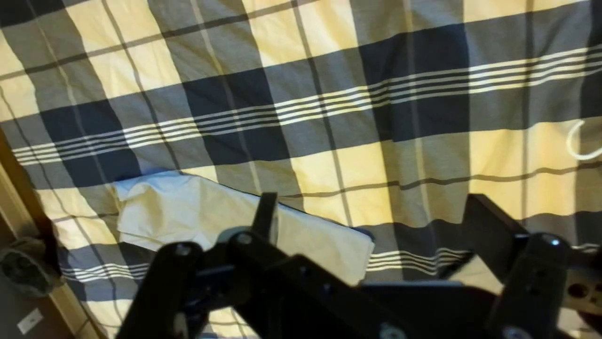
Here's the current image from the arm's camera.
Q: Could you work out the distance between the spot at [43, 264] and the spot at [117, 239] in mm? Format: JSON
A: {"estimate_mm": 1187}
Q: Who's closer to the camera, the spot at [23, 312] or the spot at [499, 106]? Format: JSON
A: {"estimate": "spot at [499, 106]"}
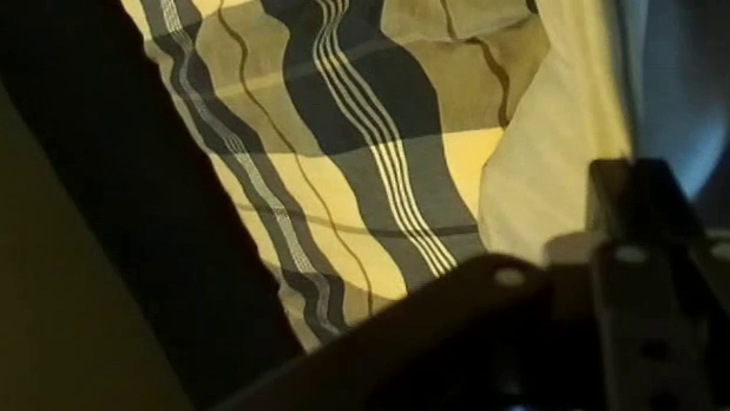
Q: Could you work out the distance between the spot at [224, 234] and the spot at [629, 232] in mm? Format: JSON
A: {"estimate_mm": 1329}
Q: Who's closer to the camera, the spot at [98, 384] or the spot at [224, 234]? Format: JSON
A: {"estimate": "spot at [224, 234]"}
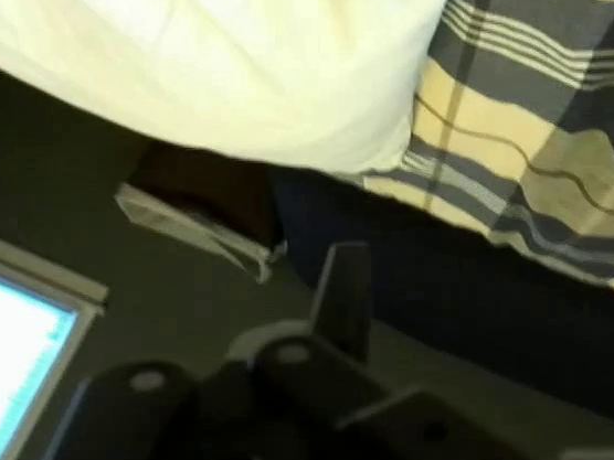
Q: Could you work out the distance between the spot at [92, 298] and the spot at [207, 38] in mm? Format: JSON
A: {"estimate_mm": 2222}
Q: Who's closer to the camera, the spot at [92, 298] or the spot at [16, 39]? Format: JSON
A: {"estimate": "spot at [16, 39]"}
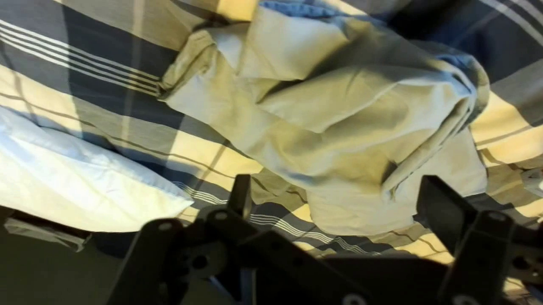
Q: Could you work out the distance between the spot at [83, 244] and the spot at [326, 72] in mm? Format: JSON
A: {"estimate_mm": 2313}
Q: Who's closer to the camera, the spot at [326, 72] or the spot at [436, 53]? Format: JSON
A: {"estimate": "spot at [436, 53]"}
